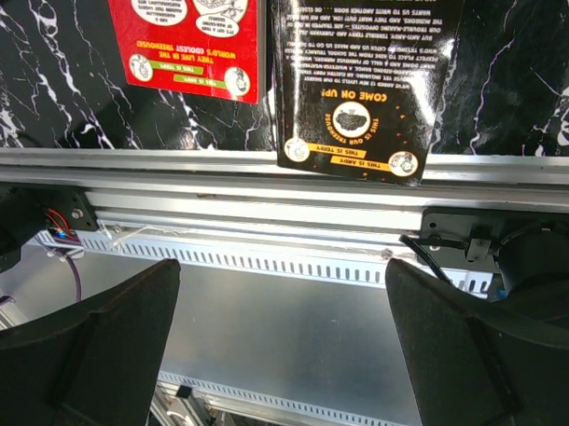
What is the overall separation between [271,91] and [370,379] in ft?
1.462

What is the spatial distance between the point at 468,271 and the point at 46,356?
37.8 cm

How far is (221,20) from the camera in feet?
0.911

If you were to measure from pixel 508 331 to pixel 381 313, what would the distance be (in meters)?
0.396

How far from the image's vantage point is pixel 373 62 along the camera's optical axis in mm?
263

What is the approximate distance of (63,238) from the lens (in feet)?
1.787

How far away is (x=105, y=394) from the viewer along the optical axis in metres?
0.089

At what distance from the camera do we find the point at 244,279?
0.482 m

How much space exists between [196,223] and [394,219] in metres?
0.231

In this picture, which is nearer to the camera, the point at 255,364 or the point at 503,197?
the point at 503,197

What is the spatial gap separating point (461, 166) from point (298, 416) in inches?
22.81

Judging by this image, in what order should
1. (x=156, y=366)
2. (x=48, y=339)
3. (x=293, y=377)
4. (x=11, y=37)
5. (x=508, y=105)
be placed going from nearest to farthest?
(x=48, y=339)
(x=156, y=366)
(x=508, y=105)
(x=11, y=37)
(x=293, y=377)

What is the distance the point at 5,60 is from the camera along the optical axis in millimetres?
378

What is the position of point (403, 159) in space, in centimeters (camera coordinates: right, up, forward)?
(9.7, 4.4, 30.0)

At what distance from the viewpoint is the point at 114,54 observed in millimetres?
340

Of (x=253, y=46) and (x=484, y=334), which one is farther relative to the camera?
(x=253, y=46)

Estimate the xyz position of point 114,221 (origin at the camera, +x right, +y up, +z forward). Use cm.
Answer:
(-22.7, -1.1, 48.5)

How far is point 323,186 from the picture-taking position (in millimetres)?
367

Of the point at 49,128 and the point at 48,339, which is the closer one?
the point at 48,339

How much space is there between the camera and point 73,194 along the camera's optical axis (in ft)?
1.525

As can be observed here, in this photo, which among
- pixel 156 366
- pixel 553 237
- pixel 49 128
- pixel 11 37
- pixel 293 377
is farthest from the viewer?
pixel 293 377

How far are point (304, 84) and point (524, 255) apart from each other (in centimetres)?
22.9

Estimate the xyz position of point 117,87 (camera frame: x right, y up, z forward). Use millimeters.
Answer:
(-164, 124, 360)
